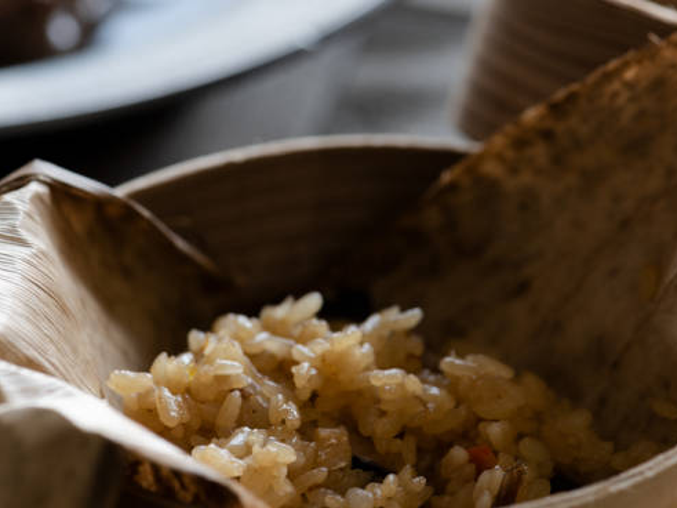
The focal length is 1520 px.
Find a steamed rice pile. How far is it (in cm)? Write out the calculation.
Location: (360, 417)
Endpoints: (112, 380), (650, 454)
Span in pixels = √((650 − 112)² + (454 − 380)²) = 543 px
True span ≈ 9.3 cm
Distance = focal length × true span ÷ span in pixels = 1520 × 9.3 ÷ 543 = 26.0 cm
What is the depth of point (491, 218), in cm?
31.3
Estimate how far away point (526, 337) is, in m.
0.30
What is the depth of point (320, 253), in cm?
32.7
